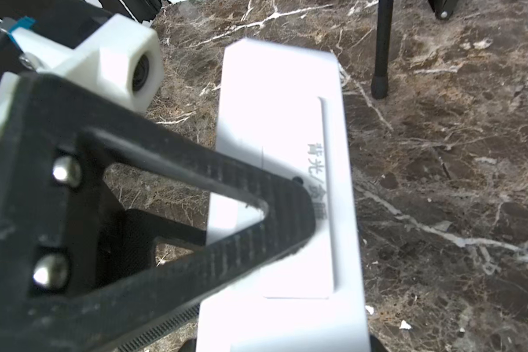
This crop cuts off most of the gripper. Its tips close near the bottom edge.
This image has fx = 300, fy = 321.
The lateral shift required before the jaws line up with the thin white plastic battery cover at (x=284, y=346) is 2 millimetres right.
